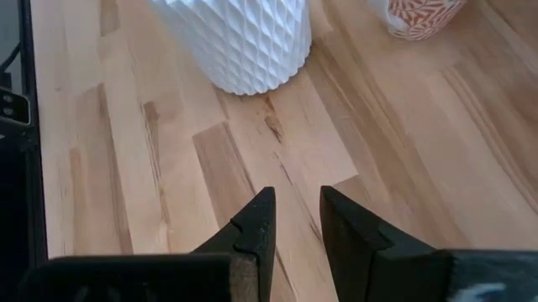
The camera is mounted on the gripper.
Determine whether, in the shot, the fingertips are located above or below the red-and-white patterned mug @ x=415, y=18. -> Below
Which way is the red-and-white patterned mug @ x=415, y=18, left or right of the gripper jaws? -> Right
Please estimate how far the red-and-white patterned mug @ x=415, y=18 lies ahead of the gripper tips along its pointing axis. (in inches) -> Approx. 6.3 in
